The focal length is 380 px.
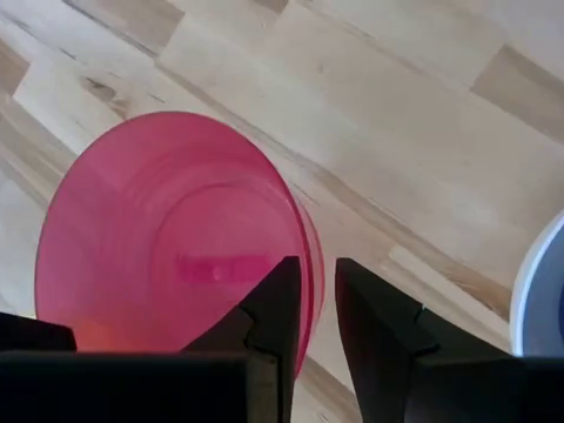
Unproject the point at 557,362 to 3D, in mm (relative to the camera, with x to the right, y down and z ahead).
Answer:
(26, 14, 35)

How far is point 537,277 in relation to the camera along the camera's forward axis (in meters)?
0.15

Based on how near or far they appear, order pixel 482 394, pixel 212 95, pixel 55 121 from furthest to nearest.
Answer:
pixel 55 121, pixel 212 95, pixel 482 394

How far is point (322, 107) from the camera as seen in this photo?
0.24 m

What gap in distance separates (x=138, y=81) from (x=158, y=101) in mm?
23

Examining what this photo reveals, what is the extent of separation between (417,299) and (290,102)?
0.14 meters

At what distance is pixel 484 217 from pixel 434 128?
2.28 inches

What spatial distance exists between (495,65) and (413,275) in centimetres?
12.7

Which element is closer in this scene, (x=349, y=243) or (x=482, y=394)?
(x=482, y=394)

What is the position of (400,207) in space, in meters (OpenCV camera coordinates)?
(0.069, -0.002, 0.222)

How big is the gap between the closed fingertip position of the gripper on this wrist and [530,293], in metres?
0.10

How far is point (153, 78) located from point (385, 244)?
196 mm

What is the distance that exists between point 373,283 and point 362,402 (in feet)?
0.09

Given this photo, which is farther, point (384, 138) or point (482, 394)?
point (384, 138)

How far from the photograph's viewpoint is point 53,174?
290 mm

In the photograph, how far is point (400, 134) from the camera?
0.734 ft

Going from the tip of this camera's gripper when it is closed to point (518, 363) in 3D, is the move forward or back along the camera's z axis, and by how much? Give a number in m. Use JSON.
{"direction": "back", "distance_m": 0.074}

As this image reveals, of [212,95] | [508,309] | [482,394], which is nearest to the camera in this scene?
[482,394]

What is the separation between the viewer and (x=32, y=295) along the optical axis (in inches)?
11.49

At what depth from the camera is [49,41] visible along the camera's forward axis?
29.6cm

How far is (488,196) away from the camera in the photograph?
0.21 m

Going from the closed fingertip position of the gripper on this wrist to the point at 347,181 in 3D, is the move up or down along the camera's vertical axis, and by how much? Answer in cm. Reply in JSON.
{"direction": "up", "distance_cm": 3.9}

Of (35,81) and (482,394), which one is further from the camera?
(35,81)

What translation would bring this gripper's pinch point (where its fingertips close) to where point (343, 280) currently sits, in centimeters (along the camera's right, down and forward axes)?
(0.4, -0.4, -1.7)

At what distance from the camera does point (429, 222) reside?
0.22 m

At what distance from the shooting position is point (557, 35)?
0.20 metres

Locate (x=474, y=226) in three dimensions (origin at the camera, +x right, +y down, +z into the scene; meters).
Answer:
(0.107, 0.008, 0.211)
